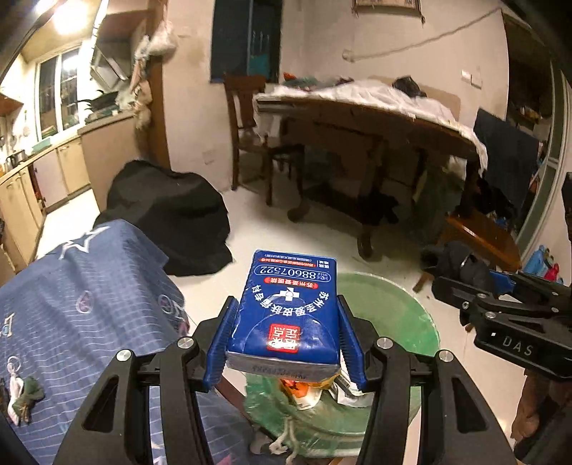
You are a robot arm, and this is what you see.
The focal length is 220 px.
As the crow flies, the blue pack seen at [286, 308] to the spot at pixel [252, 319] is 1.7 centimeters.
Looking through the camera, the blue pack seen at [286, 308] is about 10.1 centimeters away.
Straight-line distance, the spot at pixel [292, 106] to the spot at pixel [122, 243]: 67.6 centimeters.
Between the spot at pixel [292, 106] and the spot at pixel [269, 226], the lens is nearest to the spot at pixel [292, 106].
Looking at the spot at pixel [122, 243] and the spot at pixel [152, 271], what sits nearer the lens is the spot at pixel [122, 243].
Of the spot at pixel [203, 125] and the spot at pixel [252, 319], the camera is closer to the spot at pixel [252, 319].
Along the camera's viewing axis, the spot at pixel [164, 268] is 93.0 centimeters out.
